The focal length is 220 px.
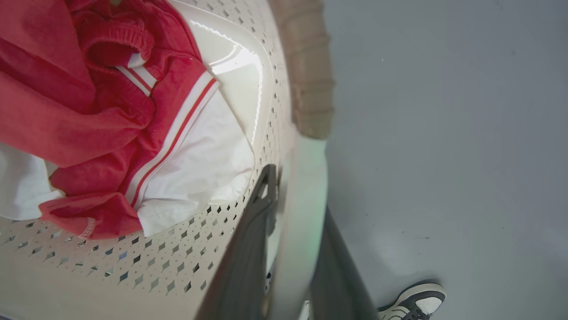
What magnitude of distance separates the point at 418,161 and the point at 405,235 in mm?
191

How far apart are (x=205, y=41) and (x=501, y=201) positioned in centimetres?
66.7

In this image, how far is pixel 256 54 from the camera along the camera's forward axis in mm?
216

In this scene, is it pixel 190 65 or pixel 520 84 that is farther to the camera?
pixel 520 84

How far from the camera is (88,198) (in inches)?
7.31

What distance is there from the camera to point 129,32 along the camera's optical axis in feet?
0.592

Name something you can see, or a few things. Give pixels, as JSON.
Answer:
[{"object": "basket", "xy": [133, 266]}]

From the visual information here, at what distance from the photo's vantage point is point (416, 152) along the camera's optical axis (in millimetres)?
462

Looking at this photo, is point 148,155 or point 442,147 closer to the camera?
point 148,155

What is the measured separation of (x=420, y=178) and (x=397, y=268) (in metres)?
0.258

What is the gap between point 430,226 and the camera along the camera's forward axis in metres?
0.517

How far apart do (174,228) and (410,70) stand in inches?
18.76

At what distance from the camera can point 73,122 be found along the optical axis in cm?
16.2

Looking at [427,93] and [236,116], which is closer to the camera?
[236,116]

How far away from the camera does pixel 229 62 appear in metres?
0.214

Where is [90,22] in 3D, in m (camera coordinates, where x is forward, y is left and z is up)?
(0.174, 0.160, 0.113)

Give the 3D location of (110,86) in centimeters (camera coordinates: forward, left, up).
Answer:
(19.2, 15.4, 6.5)

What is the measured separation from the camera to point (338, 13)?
399 millimetres
